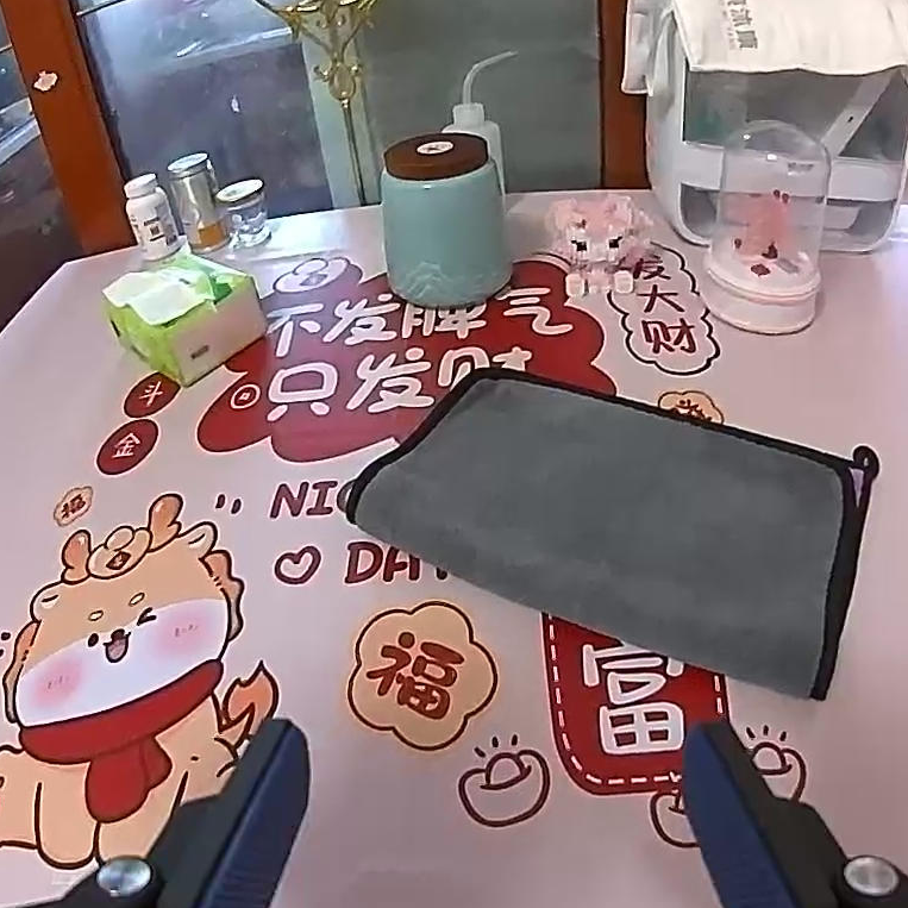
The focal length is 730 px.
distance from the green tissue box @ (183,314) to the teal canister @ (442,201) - 23.3 centimeters.
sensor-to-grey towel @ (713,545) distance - 41.9 centimeters.
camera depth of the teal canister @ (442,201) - 54.1 centimeters.
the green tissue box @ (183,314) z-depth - 54.8 centimeters.
